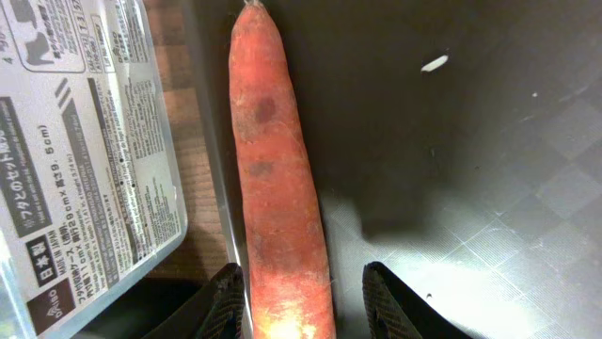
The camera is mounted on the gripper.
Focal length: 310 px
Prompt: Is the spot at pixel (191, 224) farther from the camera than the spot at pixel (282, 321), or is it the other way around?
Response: the spot at pixel (191, 224)

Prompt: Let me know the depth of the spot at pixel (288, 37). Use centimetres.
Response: 9.7 cm

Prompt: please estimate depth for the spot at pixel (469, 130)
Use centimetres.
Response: 8.9 cm

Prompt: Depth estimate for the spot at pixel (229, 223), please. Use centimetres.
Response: 12.6 cm

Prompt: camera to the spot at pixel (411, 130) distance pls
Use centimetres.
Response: 9.3 cm

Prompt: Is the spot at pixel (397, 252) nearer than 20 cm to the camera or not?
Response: yes

